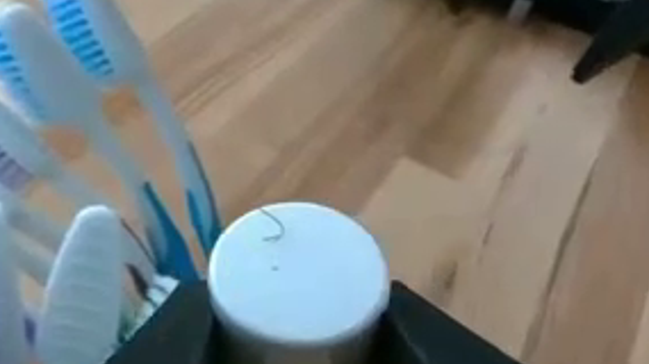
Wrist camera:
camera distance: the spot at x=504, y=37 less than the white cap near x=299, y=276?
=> Nope
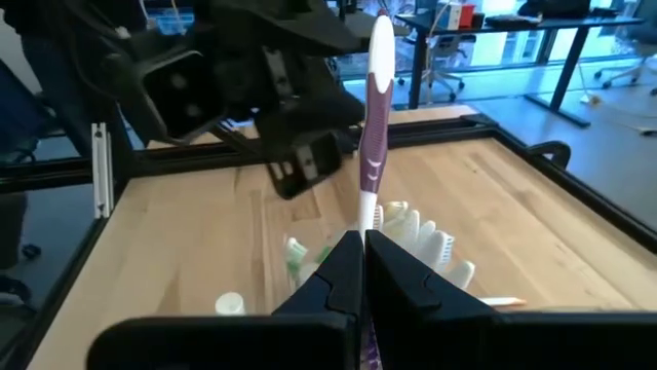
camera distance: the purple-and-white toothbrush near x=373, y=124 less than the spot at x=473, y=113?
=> Yep
